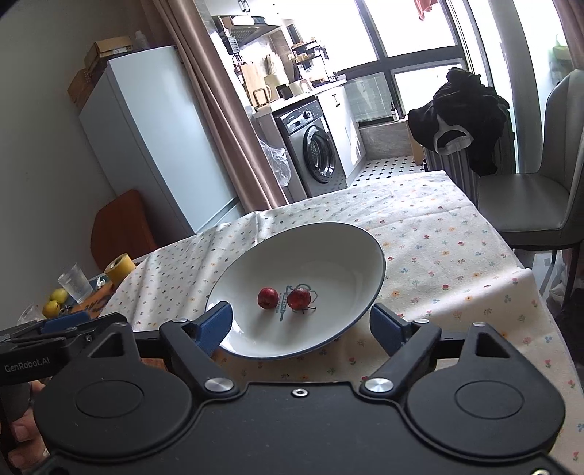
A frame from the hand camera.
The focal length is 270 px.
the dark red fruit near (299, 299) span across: 26 millimeters
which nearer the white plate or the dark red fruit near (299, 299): the dark red fruit
